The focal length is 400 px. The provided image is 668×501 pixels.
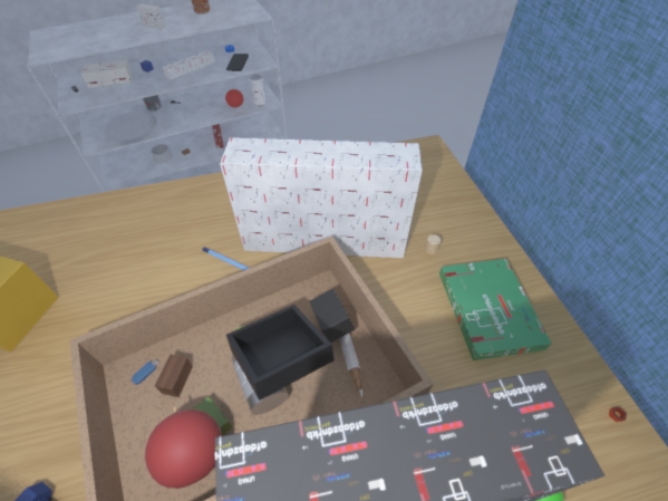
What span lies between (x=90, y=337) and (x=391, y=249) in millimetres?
454

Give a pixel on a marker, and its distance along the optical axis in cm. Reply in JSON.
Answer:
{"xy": [351, 360], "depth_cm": 54.7}

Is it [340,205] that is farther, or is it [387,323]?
[340,205]

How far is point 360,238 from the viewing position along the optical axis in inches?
25.55

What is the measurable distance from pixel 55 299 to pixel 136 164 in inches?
57.50

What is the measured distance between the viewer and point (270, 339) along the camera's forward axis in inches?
20.64

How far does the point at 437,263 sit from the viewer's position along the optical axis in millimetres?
676

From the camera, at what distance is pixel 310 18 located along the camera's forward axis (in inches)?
98.76

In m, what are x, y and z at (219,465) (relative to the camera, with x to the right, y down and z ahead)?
(-0.060, 0.112, 0.207)

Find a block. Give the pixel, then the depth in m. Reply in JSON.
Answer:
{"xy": [331, 316], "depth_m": 0.552}

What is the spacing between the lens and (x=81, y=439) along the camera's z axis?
433 millimetres

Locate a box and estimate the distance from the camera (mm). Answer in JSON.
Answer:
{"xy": [493, 309], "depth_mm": 594}

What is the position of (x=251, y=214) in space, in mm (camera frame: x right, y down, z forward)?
(-129, -56, 621)

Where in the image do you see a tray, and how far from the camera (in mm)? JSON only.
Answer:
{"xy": [279, 348], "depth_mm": 507}

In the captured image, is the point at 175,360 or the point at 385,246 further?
the point at 385,246

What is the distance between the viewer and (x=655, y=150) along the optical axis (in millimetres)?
542

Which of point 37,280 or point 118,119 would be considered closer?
point 37,280

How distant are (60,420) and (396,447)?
0.509 m

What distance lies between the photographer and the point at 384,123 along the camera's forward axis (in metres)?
2.452

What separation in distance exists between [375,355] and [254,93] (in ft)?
5.177

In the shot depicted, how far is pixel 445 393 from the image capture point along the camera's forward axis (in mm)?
231
